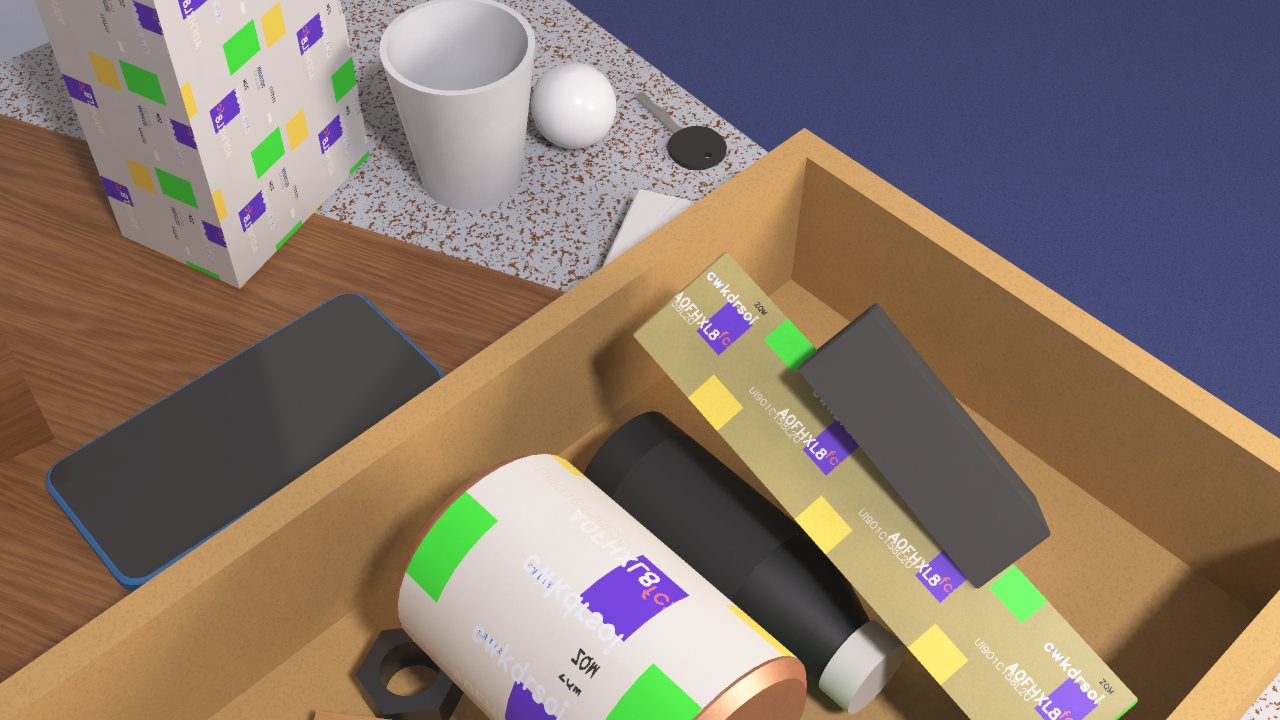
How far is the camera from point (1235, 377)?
1.54 m

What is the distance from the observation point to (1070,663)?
452 mm

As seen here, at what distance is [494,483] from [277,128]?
0.25 m

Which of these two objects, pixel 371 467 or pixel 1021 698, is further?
pixel 371 467

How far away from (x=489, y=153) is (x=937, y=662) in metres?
0.31

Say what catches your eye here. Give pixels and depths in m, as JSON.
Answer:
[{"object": "phone", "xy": [236, 436], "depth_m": 0.583}, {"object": "bottle", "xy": [748, 554], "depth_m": 0.503}]

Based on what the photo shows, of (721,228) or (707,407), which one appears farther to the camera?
(721,228)

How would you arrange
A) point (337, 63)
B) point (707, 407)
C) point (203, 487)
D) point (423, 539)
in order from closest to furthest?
1. point (423, 539)
2. point (707, 407)
3. point (203, 487)
4. point (337, 63)

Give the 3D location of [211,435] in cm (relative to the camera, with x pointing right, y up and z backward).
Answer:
(-16.9, -3.0, -58.3)

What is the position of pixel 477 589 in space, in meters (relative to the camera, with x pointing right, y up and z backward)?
(-0.047, -0.066, -0.428)

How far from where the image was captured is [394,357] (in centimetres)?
60.9

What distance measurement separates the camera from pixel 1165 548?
0.56 m

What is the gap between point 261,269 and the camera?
65.1 centimetres

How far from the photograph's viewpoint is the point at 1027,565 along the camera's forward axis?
55.4 centimetres

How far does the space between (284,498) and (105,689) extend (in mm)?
80

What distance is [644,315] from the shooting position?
0.57 meters

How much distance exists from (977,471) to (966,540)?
2.2cm

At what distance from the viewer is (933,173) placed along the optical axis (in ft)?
5.70
